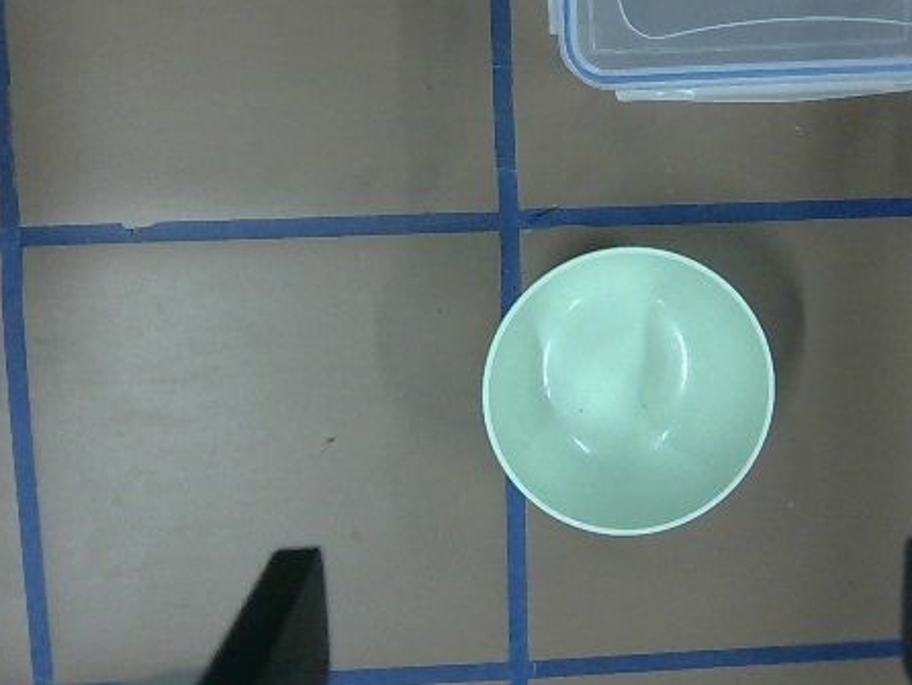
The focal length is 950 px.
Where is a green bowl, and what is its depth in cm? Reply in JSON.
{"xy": [626, 373], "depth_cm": 48.0}
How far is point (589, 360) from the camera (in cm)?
47.8
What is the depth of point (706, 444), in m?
0.459
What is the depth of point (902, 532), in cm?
50.5
